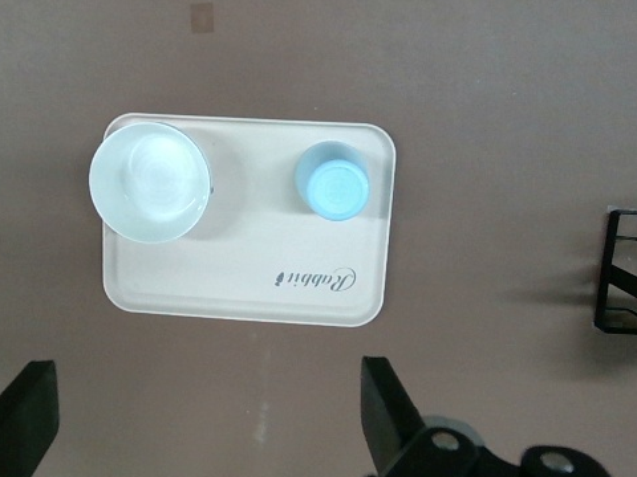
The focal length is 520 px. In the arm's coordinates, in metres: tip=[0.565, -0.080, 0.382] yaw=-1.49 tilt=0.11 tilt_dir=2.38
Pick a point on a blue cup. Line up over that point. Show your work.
Blue cup: at (332, 182)
Going straight down, the gripper lands at: (264, 173)
Error right in the picture ≈ 0.064 m
Error up in the picture ≈ 0.008 m
Picture right, in the arm's axes = (cos(yaw), sin(yaw)) = (cos(-1.49), sin(-1.49)) = (0.081, -0.997)
Picture up, in the arm's axes = (-sin(yaw), cos(yaw)) = (0.997, 0.081)
Move = error right × picture right + error up × picture up = 0.064 × (0.081, -0.997) + 0.008 × (0.997, 0.081) = (0.013, -0.063) m
New position = tip + move = (0.565, -0.080) + (0.013, -0.063) = (0.578, -0.143) m
Length of the move = √(0.013² + (-0.063)²) = 0.064 m
Lined up already (within 0.02 m)? 0.064 ≥ 0.02, so no
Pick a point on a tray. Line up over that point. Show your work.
Tray: at (214, 294)
Going straight down, the gripper lands at: (264, 173)
Error right in the picture ≈ -0.057 m
Error up in the picture ≈ -0.135 m
Picture right, in the arm's axes = (cos(yaw), sin(yaw)) = (cos(-1.49), sin(-1.49)) = (0.081, -0.997)
Picture up, in the arm's axes = (-sin(yaw), cos(yaw)) = (0.997, 0.081)
Move = error right × picture right + error up × picture up = -0.057 × (0.081, -0.997) + (-0.135) × (0.997, 0.081) = (-0.139, 0.046) m
New position = tip + move = (0.565, -0.080) + (-0.139, 0.046) = (0.426, -0.034) m
Length of the move = √((-0.139)² + 0.046²) = 0.146 m
Lined up already (within 0.02 m)? 0.146 ≥ 0.02, so no
